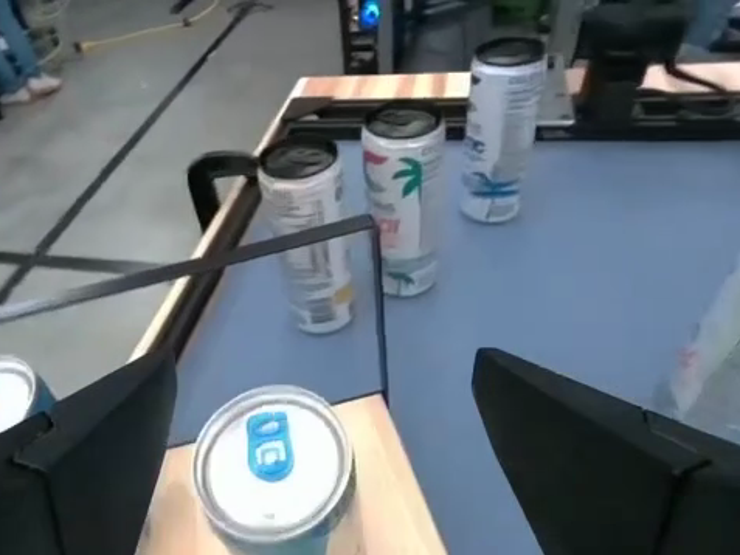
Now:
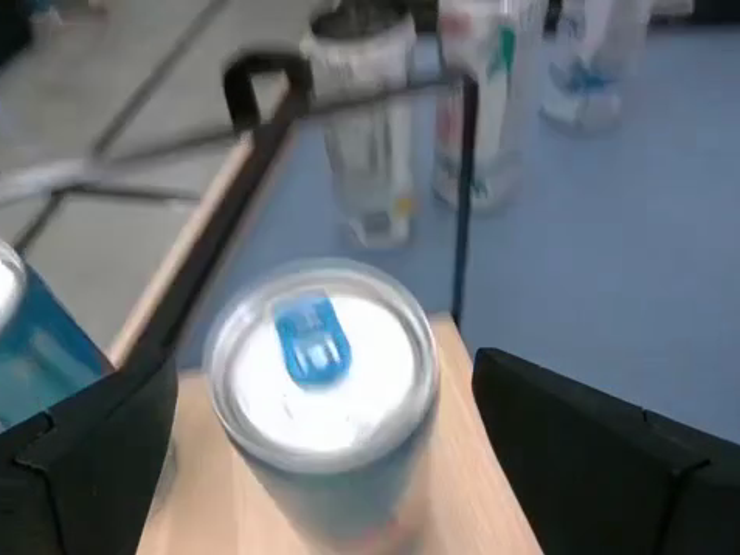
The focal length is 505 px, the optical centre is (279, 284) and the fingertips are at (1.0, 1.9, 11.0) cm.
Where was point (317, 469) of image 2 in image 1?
[263, 539]
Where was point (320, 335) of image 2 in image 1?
[273, 440]
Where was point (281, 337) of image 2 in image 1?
[245, 441]
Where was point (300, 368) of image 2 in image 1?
[257, 464]
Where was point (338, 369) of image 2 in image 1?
[284, 466]
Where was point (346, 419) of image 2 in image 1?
[286, 503]
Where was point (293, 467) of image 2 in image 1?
[247, 537]
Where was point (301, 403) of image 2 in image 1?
[257, 491]
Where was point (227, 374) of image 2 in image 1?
[200, 468]
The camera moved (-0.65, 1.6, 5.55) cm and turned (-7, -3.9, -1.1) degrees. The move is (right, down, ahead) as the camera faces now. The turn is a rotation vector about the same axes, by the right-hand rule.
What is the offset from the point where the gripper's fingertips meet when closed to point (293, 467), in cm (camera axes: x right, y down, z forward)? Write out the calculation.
Same point in image 1: (247, 537)
Lens distortion: too large to triangulate
Estimated depth ≈ 10.3 cm
Right of the camera = (x − centre x) × depth ÷ focal length = (293 − 279) × 10.3 ÷ 505 = 0.3 cm
Down from the camera = (y − centre y) × depth ÷ focal length = (467 − 284) × 10.3 ÷ 505 = 3.7 cm
Offset = (right, down, depth) − fingertips = (0.3, 3.7, 10.3) − (1.0, 1.9, 11.0) = (-0.7, 1.8, -0.7) cm
If I closed now, would that point be between the fingertips? maybe
